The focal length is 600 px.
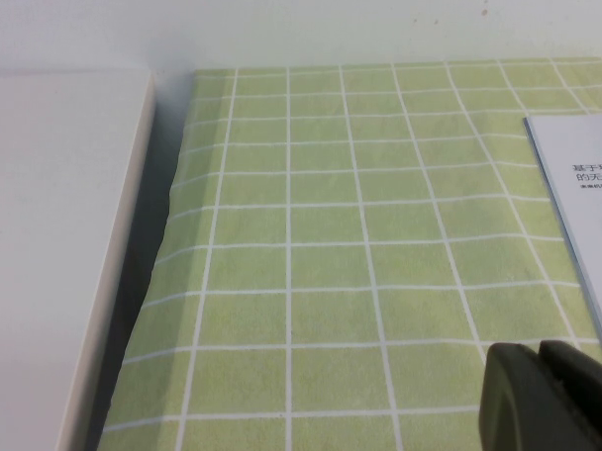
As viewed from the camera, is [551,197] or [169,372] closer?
[169,372]

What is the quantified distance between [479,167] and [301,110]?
17.0 centimetres

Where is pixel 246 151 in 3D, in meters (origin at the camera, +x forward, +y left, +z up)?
(0.493, 0.045, 0.061)

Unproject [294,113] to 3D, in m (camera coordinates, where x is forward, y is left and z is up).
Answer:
(0.542, 0.006, 0.102)

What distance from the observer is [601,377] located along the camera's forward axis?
94 mm

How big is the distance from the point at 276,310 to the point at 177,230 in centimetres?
10.7

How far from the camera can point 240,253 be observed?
0.40m

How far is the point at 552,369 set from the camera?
0.10 m

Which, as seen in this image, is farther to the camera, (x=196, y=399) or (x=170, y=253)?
(x=170, y=253)

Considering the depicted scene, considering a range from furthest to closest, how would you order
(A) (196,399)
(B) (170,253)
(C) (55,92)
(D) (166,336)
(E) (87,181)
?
(C) (55,92)
(E) (87,181)
(B) (170,253)
(D) (166,336)
(A) (196,399)

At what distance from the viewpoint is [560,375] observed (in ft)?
0.31

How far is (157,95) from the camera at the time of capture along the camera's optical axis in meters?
0.64

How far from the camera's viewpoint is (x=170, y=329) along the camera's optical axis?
347mm

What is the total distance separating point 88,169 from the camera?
0.48 meters

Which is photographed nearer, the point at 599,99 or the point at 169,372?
the point at 169,372

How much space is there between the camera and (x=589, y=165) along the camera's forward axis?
0.46 metres

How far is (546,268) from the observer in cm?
37.8

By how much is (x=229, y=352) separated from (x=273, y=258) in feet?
0.26

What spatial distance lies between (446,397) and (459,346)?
0.04m

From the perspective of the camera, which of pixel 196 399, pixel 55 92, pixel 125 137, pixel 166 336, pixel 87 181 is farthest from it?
pixel 55 92

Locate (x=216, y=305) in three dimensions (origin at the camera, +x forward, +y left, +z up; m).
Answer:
(0.361, 0.051, -0.048)

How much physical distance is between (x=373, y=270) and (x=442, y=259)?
4.5 cm

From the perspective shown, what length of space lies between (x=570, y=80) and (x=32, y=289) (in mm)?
502
